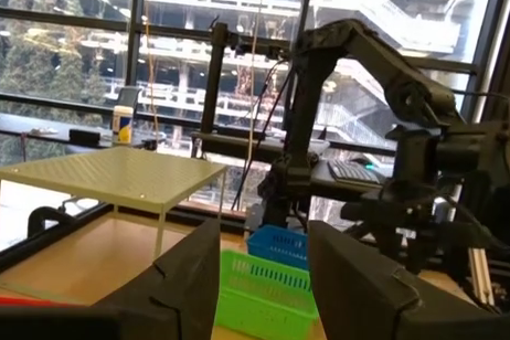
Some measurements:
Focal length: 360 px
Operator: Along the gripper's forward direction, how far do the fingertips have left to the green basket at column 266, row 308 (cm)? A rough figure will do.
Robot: 24 cm
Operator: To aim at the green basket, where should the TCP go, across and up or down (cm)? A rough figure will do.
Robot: right: 3 cm, then down: 23 cm
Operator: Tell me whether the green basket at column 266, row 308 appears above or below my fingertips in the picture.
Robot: below
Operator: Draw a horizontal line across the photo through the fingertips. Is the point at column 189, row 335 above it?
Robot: no
